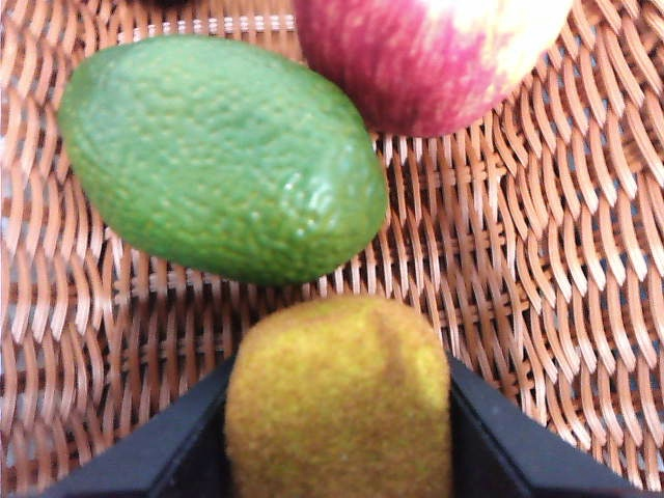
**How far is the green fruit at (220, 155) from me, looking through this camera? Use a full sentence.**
Judging by eye, the green fruit at (220, 155) is 0.103 metres from the camera.

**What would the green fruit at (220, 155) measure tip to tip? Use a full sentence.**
End to end, the green fruit at (220, 155) spans about 0.082 metres.

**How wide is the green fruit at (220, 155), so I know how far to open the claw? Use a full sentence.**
The span of the green fruit at (220, 155) from edge to edge is 0.054 metres.

